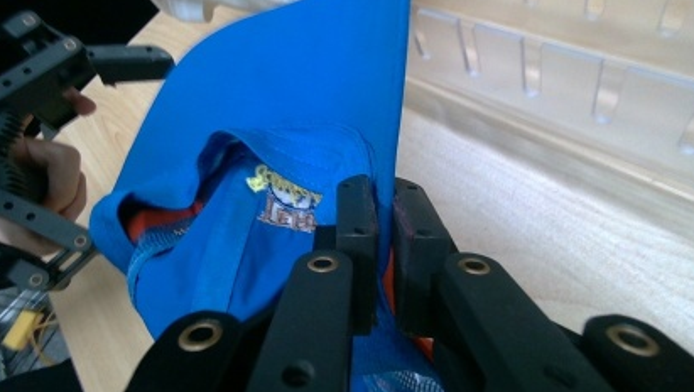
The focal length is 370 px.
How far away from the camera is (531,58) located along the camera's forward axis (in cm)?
19.2

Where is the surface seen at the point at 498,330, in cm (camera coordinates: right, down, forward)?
(2.3, 2.0, 5.5)

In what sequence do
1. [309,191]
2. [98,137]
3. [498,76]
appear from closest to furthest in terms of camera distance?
1. [309,191]
2. [498,76]
3. [98,137]

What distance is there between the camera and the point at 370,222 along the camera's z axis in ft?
0.282

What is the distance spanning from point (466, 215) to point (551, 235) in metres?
0.046

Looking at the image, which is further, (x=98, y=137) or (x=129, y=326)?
(x=98, y=137)

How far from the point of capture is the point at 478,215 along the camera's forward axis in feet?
0.723

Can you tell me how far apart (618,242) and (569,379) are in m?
0.182

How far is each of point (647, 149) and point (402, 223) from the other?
0.576 ft

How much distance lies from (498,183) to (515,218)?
25 millimetres

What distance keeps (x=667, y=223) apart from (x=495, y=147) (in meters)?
0.095

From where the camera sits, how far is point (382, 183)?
0.123m

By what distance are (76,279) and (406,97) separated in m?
0.325

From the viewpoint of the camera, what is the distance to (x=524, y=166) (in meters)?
0.222

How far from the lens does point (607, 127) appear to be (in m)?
0.193

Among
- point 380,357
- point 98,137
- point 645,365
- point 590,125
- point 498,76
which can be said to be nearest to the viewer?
point 645,365

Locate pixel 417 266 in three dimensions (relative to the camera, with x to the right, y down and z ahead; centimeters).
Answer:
(1.5, 1.5, 7.8)

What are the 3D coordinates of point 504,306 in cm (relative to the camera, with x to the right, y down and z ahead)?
(2.6, 1.8, 6.0)

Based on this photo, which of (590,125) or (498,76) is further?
(498,76)

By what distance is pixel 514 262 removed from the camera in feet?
0.664

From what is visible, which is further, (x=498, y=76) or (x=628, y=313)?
(x=498, y=76)

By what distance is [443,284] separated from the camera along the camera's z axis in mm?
71

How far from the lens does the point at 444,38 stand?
225 millimetres
